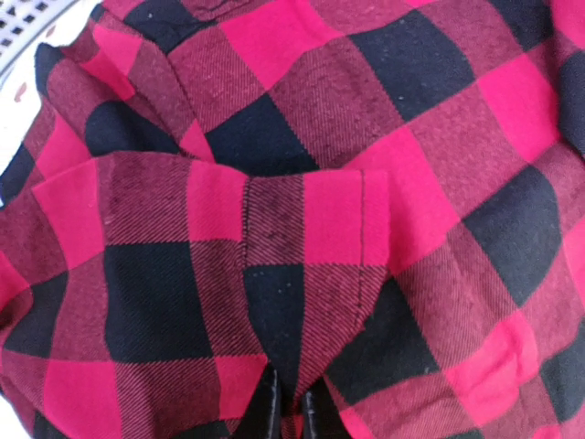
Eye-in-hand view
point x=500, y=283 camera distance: 9.2 centimeters.
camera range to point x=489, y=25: 9.9 centimeters.
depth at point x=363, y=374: 10.0 centimeters.
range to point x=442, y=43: 10.1 centimeters.
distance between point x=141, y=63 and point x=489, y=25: 15.1 centimeters.
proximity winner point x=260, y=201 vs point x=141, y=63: Point x=260, y=201.
